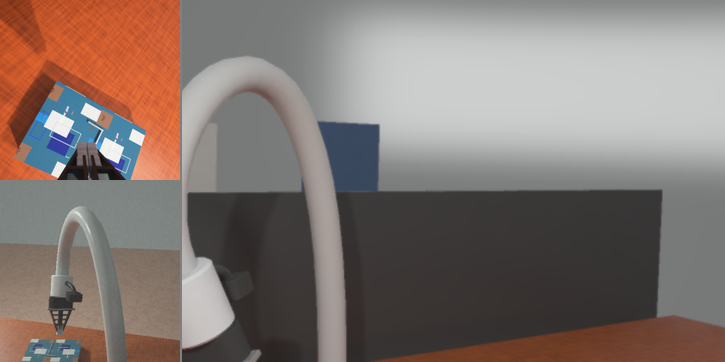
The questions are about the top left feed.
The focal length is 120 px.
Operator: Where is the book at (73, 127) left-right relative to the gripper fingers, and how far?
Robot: Roughly 1.4 cm left for the book at (73, 127).
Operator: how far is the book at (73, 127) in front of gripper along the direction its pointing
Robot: Still 5.9 cm.
